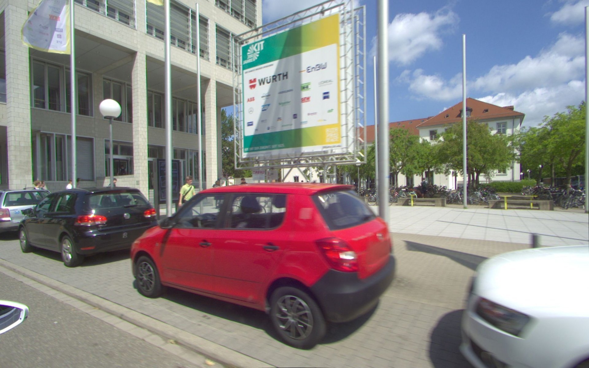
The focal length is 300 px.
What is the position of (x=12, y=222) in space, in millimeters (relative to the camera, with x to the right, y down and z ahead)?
(-8237, 909, 8778)

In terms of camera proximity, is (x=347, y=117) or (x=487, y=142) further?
(x=487, y=142)

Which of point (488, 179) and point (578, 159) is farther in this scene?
point (488, 179)

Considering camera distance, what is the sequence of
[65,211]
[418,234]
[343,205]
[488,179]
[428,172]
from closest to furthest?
[343,205] → [65,211] → [418,234] → [428,172] → [488,179]

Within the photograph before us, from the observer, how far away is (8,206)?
28.9 feet

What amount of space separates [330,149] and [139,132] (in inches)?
582

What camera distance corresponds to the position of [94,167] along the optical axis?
20.6m

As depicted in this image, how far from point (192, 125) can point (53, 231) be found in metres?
23.1

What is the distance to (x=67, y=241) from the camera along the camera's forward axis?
5833 mm

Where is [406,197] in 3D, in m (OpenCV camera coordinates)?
(8.57, 0.62, 23.17)

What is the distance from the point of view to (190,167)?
26.9 metres

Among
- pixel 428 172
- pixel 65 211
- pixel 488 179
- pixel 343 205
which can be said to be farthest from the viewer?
pixel 488 179

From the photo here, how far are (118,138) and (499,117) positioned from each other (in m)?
52.4

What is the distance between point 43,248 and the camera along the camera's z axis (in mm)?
7585

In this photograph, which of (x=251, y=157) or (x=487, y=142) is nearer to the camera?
(x=251, y=157)

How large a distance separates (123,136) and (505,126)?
56061 millimetres

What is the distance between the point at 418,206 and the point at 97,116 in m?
22.8

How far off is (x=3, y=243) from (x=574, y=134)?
85.4 feet

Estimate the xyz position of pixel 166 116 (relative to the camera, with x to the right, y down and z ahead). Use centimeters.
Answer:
(-317, -174, 745)

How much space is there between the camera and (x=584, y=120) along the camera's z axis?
59.8ft

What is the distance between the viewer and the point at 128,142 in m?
22.7

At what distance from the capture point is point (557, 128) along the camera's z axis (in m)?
19.1

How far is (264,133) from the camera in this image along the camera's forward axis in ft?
26.1
